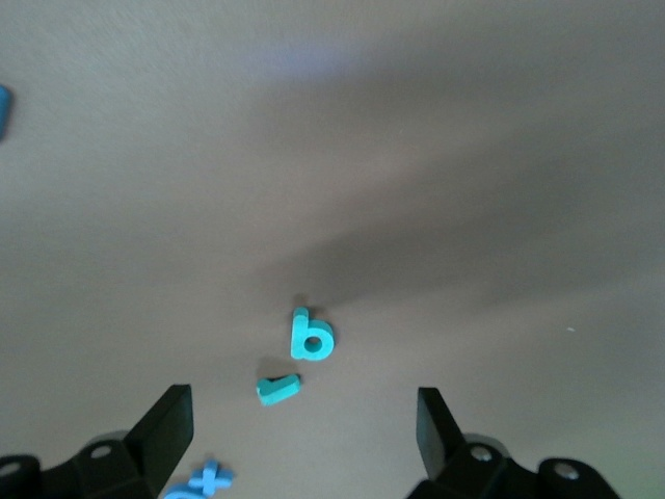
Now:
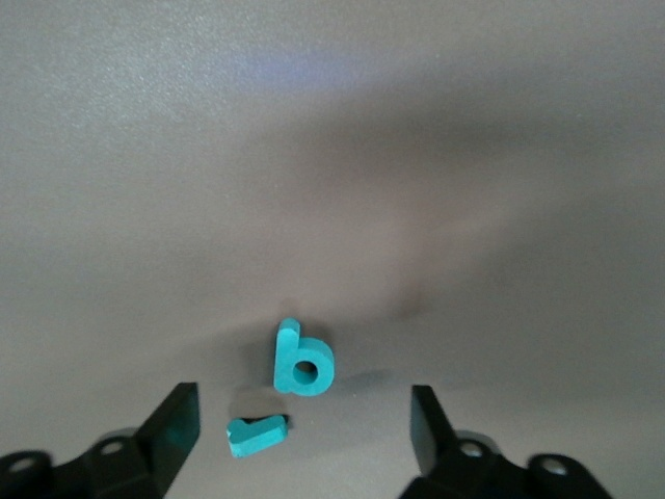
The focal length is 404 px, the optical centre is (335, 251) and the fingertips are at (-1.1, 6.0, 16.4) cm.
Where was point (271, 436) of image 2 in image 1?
[289, 389]
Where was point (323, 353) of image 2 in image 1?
[326, 330]
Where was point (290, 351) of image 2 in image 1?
[302, 331]
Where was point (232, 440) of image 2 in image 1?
[261, 393]
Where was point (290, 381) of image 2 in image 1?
[302, 351]
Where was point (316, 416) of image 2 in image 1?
[321, 374]
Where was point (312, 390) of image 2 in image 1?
[318, 356]
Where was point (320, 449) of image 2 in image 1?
[324, 397]
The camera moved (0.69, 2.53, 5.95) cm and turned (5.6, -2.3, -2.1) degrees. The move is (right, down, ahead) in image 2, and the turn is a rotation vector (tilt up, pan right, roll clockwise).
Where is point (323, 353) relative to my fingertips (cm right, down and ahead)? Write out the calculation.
In image 1: (326, 330)
Lens distortion: small
Corrected for the turn = (326, 330) rotated by (-5.6, 2.3, 2.1) degrees = (339, 372)
Disparity in y = 372 − 353 = 19 px
Pixels from centre = 372 − 251 = 121 px
Depth = (focal length × move down − pixels from centre × move ahead) ÷ disparity = (404 × 2.53 − 121 × 5.95) ÷ 19 = (1022.12 − 719.95) ÷ 19 = 302.17 ÷ 19 = 15.9 cm
Right of the camera = (x − centre x) × depth ÷ focal length = (323 − 335) × 15.9 ÷ 404 = -0.5 cm
Down from the camera = (y − centre y) × depth ÷ focal length = (353 − 251) × 15.9 ÷ 404 = 4.0 cm
From the fingertips = (right, down, depth) − fingertips = (-0.5, 4.0, 15.9) − (-1.1, 6.0, 16.4) = (0.6, -2.0, -0.5) cm
Between the fingers? no
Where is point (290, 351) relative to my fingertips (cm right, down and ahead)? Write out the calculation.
In image 1: (302, 331)
Lens distortion: small
Corrected for the turn = (302, 331) rotated by (-5.6, 2.3, 2.1) degrees = (314, 372)
Disparity in x = 314 − 290 = 24 px
Pixels from centre = 314 − 335 = -21 px
Depth = (focal length × move right − pixels from centre × move ahead) ÷ disparity = (404 × 0.69 − (-21) × 5.95) ÷ 24 = (278.76 − (-124.95)) ÷ 24 = 403.71 ÷ 24 = 16.8 cm
Right of the camera = (x − centre x) × depth ÷ focal length = (290 − 335) × 16.8 ÷ 404 = -1.9 cm
Down from the camera = (y − centre y) × depth ÷ focal length = (351 − 251) × 16.8 ÷ 404 = 4.2 cm
From the fingertips = (right, down, depth) − fingertips = (-1.9, 4.2, 16.8) − (-1.1, 6.0, 16.4) = (-0.8, -1.8, 0.4) cm
Between the fingers? maybe
